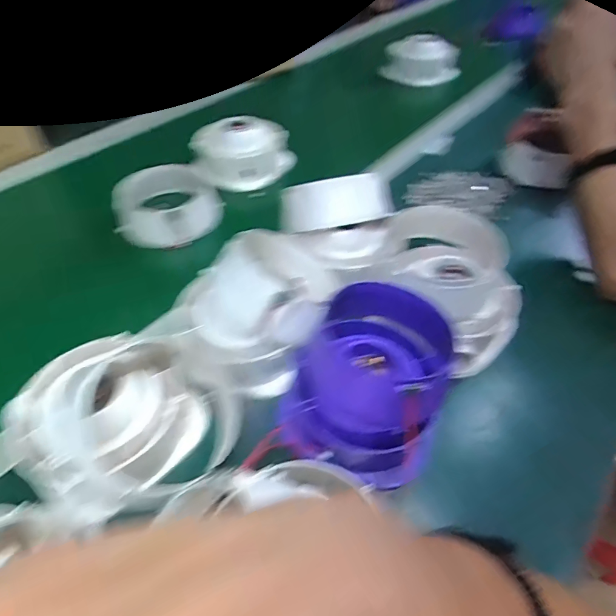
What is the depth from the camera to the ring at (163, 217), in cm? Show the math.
Edge pixels: (111, 206), (223, 206)
True size across the line of sight: about 15.6 cm
Size in pixels = 223 - 111 = 112 px
Focal length: about 420 px
Depth = focal length * true size / size in pixels = 420 * 15.6 / 112 = 58.5 cm
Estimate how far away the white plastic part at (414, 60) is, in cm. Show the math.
Edge pixels: (378, 71), (461, 71)
True size across the line of sight: about 17.9 cm
Size in pixels = 461 - 378 = 83 px
Depth = focal length * true size / size in pixels = 420 * 17.9 / 83 = 90.6 cm
